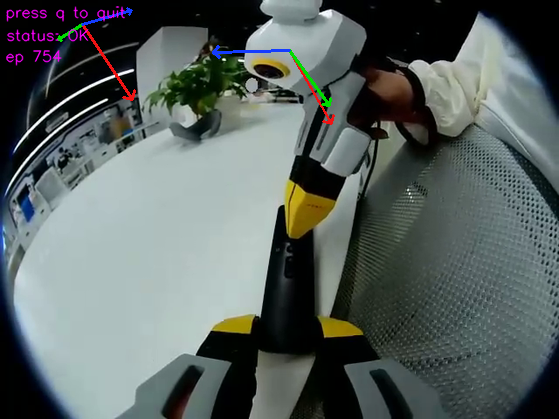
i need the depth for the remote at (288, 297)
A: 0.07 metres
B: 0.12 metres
B
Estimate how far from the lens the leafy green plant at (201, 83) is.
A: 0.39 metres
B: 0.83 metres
A
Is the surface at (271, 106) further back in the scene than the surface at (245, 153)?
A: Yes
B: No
A
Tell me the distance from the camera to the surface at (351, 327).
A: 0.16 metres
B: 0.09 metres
B
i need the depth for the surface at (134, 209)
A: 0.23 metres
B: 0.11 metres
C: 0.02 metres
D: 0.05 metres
A
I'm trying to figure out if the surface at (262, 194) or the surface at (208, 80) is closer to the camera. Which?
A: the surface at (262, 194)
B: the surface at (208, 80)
A
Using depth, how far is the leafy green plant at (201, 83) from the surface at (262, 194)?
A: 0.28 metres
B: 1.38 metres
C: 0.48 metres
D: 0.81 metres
C
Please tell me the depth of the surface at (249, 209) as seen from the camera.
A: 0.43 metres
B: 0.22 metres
B
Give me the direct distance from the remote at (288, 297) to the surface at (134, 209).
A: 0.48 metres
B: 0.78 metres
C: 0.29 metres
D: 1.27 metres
C
